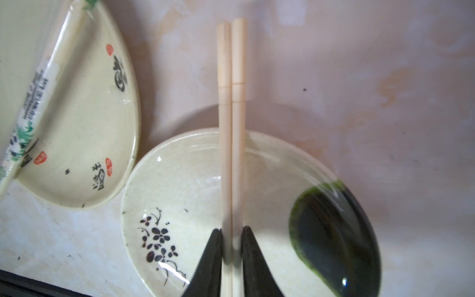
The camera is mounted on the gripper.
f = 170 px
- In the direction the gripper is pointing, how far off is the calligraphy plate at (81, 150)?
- Along the gripper's pointing direction, the calligraphy plate at (81, 150) lies ahead of the fingertips by 0.042 m.
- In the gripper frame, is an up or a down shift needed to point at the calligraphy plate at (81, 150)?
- In the gripper's own frame, pointing straight at the calligraphy plate at (81, 150) requires the gripper to move up.
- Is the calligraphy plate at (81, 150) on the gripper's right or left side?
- Compared with the jaws, the calligraphy plate at (81, 150) is off to the left.
